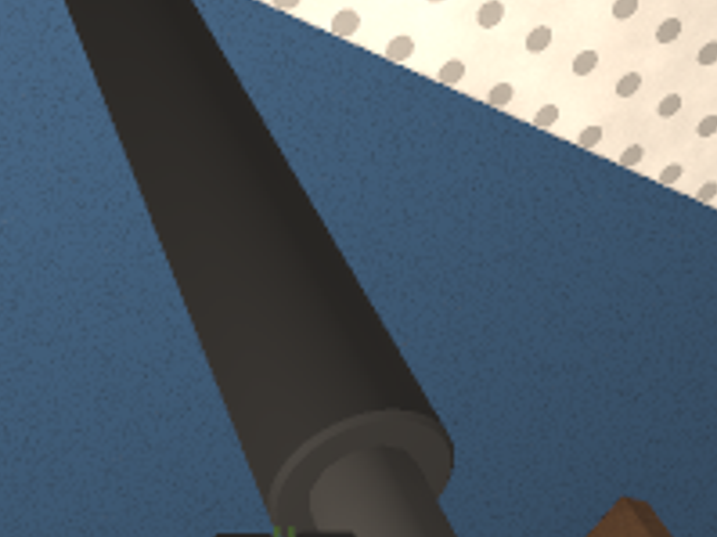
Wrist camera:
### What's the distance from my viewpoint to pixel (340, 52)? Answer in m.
1.26 m from the camera.

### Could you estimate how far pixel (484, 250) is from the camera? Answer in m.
1.50 m from the camera.

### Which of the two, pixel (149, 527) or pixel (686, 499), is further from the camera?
Pixel (686, 499) is the farther one.

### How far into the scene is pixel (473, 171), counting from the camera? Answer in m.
The camera is 1.42 m from pixel (473, 171).

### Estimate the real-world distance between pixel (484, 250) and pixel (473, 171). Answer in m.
The distance is about 0.12 m.

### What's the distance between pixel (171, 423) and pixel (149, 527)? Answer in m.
roughly 0.19 m

